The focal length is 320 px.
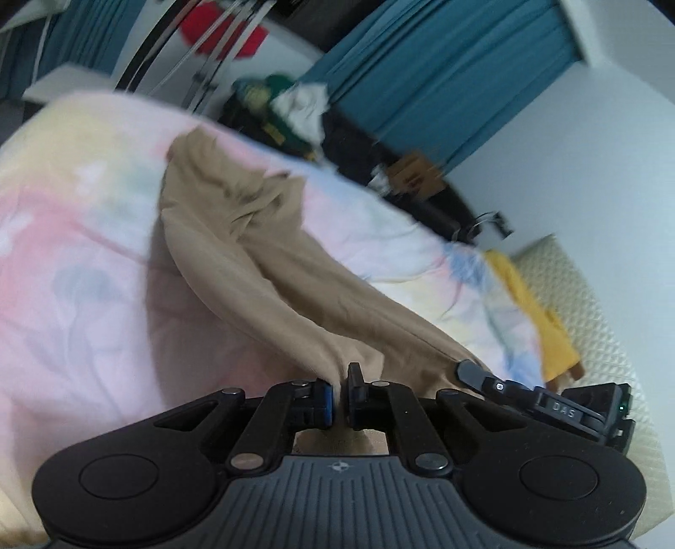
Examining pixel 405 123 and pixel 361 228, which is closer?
pixel 361 228

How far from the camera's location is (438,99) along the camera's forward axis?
172.4 centimetres

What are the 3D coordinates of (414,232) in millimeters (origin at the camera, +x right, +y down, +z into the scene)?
(251, -213, 1053)

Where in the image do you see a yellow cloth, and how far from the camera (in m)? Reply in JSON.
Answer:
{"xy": [544, 320], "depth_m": 1.279}

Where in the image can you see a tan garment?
(236, 236)

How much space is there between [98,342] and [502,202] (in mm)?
2240

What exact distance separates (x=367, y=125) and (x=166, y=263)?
1.860m

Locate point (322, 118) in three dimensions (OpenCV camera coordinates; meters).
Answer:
(-0.087, -0.838, 1.327)

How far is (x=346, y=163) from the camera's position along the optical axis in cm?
141.3

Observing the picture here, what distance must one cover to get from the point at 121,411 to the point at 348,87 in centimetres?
189.3

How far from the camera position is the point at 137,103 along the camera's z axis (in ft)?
1.430

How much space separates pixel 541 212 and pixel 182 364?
206.2 centimetres

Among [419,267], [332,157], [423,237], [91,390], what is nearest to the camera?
[91,390]

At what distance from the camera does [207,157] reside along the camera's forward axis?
0.441 metres

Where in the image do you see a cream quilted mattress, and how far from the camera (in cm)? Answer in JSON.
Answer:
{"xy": [591, 304], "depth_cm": 124.3}

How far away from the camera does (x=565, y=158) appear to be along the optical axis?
1538mm

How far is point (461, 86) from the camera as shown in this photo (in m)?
1.657

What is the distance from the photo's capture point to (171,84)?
1.187m

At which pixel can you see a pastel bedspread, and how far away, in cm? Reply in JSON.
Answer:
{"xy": [76, 262], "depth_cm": 25.0}

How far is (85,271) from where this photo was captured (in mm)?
254

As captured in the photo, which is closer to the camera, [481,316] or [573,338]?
[481,316]
